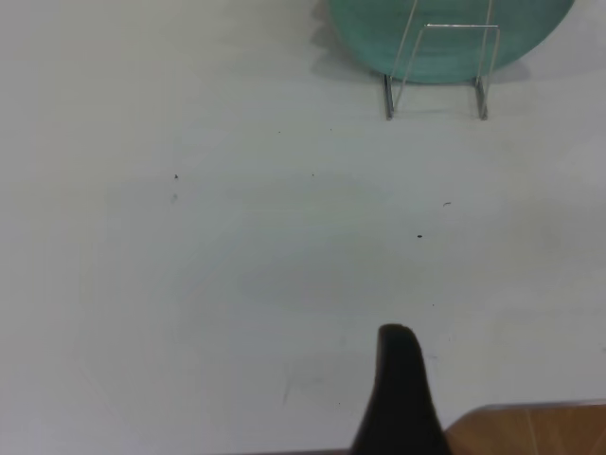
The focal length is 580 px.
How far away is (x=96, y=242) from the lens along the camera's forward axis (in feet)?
1.555

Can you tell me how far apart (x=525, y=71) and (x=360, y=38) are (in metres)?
0.164

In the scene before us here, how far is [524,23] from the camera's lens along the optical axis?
484 mm

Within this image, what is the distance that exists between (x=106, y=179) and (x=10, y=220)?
0.271 ft

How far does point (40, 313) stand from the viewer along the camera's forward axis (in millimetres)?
448

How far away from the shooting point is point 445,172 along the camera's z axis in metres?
0.498

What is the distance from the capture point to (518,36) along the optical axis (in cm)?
49.2

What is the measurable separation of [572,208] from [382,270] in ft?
0.549

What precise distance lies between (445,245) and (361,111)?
0.150 m

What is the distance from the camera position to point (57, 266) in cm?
46.5

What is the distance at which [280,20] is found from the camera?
1.907 feet

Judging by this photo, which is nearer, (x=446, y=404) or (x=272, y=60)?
(x=446, y=404)

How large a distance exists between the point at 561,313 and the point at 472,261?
74 mm

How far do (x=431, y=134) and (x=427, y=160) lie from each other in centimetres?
2.9

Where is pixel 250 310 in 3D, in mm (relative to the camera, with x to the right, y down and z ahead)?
(-45, 58, 445)

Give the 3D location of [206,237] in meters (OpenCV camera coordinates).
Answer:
(-0.084, 0.002, 0.474)

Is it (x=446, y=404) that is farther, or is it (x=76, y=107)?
(x=76, y=107)

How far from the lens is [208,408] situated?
0.412 meters

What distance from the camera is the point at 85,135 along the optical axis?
1.716ft

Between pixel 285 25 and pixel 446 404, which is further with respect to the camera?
pixel 285 25

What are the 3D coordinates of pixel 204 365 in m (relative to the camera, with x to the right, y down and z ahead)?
(-0.077, 0.096, 0.426)
